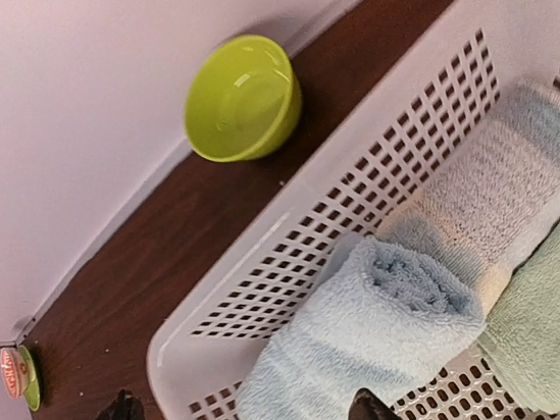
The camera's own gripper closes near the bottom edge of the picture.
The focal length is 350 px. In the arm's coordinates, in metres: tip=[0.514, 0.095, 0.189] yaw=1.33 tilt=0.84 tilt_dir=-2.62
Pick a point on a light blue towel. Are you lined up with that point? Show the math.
Light blue towel: pixel (356, 360)
Where the gripper would land, going straight down: (352, 352)
Error right in the picture ≈ 0.000 m
Error up in the picture ≈ -0.005 m
Picture right, in the arm's axes = (cos(yaw), sin(yaw)) = (cos(1.33), sin(1.33)) = (0.238, 0.971)
Picture up, in the arm's axes = (-sin(yaw), cos(yaw)) = (-0.971, 0.238)
Move = error right × picture right + error up × picture up = 0.000 × (0.238, 0.971) + (-0.005) × (-0.971, 0.238) = (0.005, -0.001) m
Goal = tip + move = (0.514, 0.095) + (0.005, -0.001) = (0.519, 0.094) m
Length of the move = √(0.005² + (-0.001)²) = 0.005 m
Lined up (within 0.02 m)? 0.005 < 0.02, so yes
